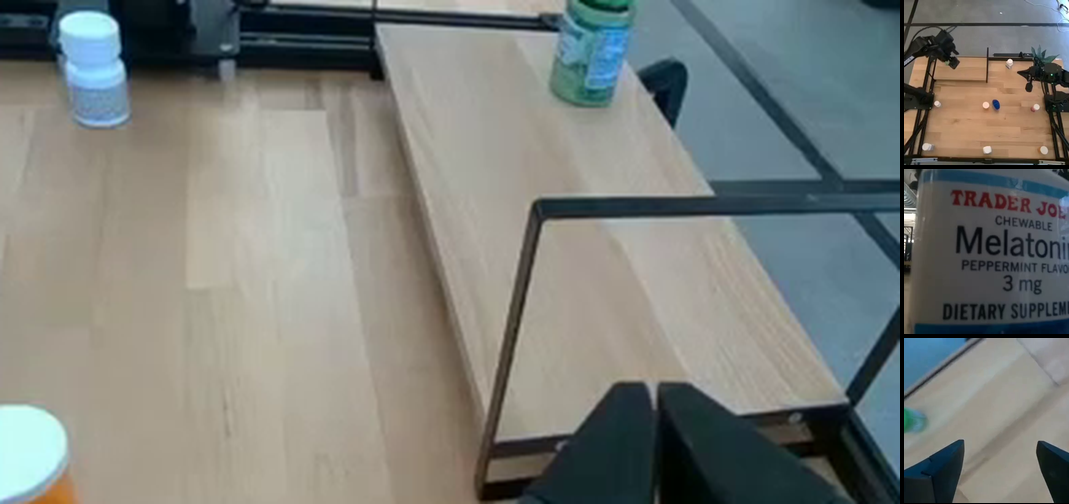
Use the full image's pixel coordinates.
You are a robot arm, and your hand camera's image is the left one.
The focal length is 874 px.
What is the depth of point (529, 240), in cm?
32.7
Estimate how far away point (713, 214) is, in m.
0.34
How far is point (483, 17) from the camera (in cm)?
79.2
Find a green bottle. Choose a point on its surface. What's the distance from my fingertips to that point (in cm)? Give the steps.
Where the fingertips would meet: at (644, 435), depth ≈ 10.9 cm
Green bottle: at (594, 33), depth ≈ 61.5 cm
Ahead = object depth - fingertip depth = 61.5 - 10.9 = 50.6 cm
Right of the fingertips ≈ 1.4 cm
Down from the fingertips ≈ -19.7 cm
Distance = √(ahead² + right² + down²) = √(50.6² + 1.4² + (-19.7)²) = 54.3 cm
